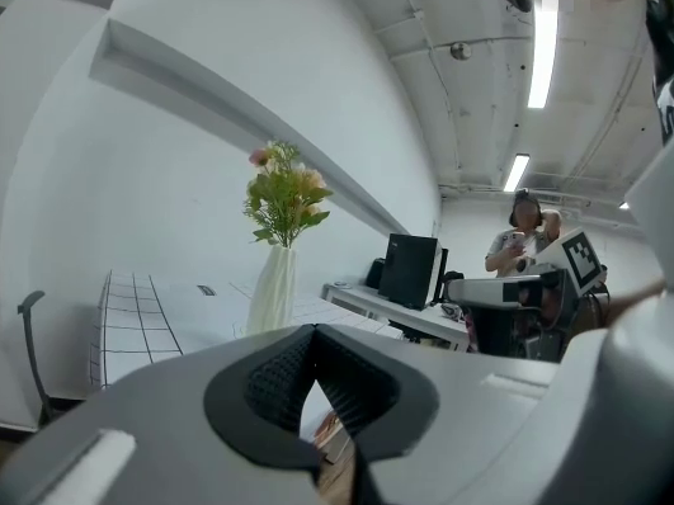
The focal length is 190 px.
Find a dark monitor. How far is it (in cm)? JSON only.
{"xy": [410, 270], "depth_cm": 125.3}
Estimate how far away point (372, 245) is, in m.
1.93
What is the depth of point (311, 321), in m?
0.56
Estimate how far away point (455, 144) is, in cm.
252.8
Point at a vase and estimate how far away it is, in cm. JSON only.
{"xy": [272, 289], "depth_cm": 28.1}
